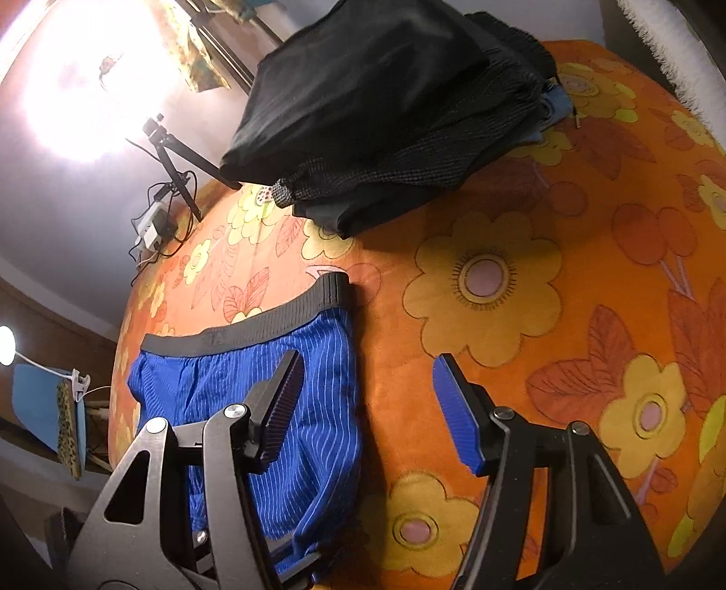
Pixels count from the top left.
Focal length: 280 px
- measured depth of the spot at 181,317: 13 inches
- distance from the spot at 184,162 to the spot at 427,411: 23 inches
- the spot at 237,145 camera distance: 6 inches
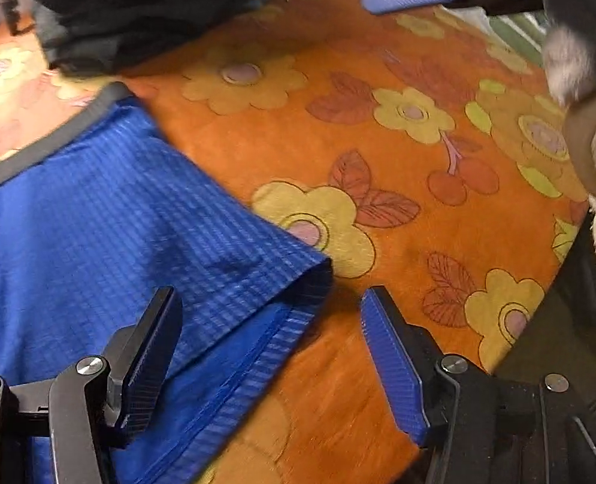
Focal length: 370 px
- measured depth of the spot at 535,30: 15 inches
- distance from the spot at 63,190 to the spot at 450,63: 14 inches
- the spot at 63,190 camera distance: 7 inches
